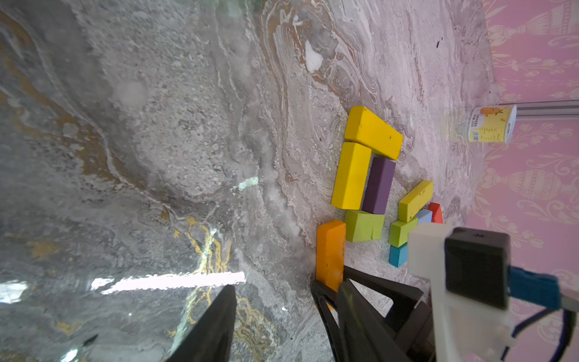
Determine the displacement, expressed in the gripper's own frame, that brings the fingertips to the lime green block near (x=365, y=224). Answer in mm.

The gripper should go 86 mm right, 56 mm down and 117 mm forward.

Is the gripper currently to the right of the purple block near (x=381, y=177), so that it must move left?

Nope.

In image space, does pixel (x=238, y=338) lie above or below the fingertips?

In the image, pixel (x=238, y=338) is below the fingertips.

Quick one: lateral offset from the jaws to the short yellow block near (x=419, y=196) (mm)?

203 mm right, roughly.

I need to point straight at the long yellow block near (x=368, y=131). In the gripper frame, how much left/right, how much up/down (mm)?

Shift 80 mm right and 36 mm up.

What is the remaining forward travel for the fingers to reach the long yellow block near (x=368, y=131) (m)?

Roughly 0.135 m ahead of the tips.

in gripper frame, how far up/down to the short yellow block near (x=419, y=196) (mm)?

Shift 76 mm down.

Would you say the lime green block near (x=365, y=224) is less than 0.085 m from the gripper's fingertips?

Nope.

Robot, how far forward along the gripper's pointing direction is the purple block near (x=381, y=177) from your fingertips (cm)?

Looks like 14.4 cm.

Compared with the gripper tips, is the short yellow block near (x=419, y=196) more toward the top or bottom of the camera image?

The short yellow block near (x=419, y=196) is closer to the top edge than the gripper tips.

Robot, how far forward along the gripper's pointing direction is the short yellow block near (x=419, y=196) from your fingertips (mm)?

About 202 mm along the axis.

